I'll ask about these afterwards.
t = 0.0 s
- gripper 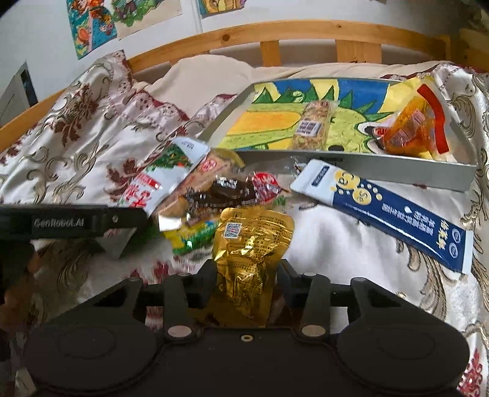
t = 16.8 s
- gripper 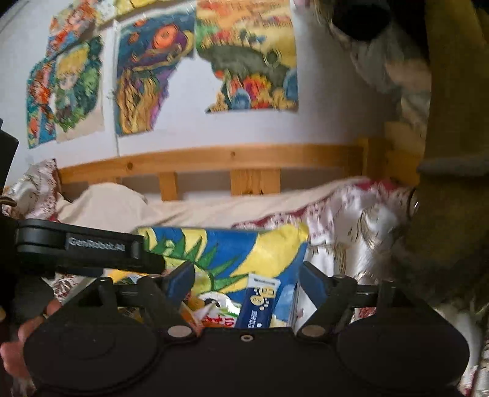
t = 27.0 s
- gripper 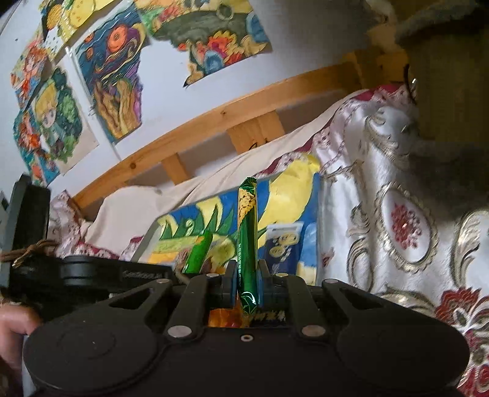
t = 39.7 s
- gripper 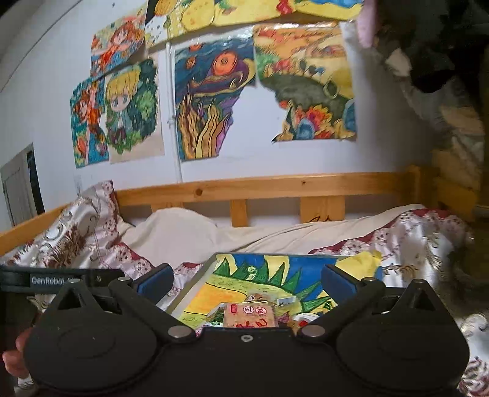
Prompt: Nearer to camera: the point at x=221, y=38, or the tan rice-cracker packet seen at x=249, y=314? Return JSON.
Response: {"answer": "tan rice-cracker packet seen at x=249, y=314"}

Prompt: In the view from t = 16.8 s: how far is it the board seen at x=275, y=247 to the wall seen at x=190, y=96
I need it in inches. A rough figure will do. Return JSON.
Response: {"answer_in": 17}

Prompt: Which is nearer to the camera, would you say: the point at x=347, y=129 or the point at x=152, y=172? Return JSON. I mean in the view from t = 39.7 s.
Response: {"answer": "point at x=347, y=129"}

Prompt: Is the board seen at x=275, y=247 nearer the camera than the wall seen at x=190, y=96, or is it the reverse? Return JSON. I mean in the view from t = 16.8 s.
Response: {"answer": "board"}

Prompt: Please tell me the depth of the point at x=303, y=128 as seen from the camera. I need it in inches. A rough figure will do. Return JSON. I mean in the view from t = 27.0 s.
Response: {"answer_in": 16}

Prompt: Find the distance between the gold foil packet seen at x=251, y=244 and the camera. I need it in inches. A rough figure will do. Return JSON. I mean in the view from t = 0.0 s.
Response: {"answer_in": 5}

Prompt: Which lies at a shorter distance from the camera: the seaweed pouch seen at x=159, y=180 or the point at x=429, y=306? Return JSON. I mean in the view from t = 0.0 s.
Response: {"answer": "point at x=429, y=306"}

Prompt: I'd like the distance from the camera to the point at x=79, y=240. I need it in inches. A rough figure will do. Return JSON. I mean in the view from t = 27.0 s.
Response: {"answer_in": 20}

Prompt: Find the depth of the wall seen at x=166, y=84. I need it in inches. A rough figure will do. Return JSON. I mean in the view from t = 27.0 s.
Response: {"answer_in": 19}

